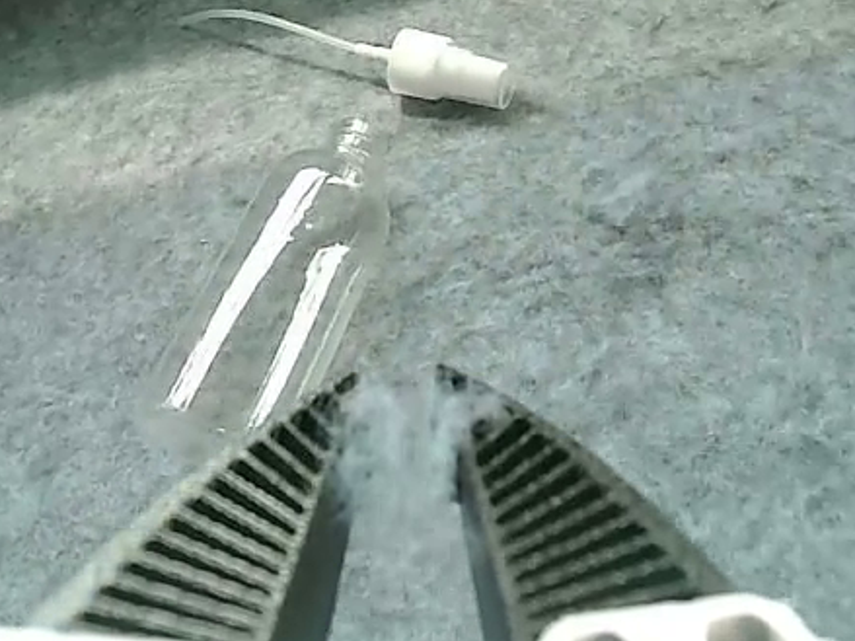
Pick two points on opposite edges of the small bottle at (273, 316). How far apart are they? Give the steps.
True span: about 12.6 cm
Endpoints: (189, 461), (380, 134)
Apparent span = sqrt((380 - 189)^2 + (461 - 134)^2) = 379 px
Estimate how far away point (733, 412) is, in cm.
23.4
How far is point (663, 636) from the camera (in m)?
0.077
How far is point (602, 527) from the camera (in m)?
0.097
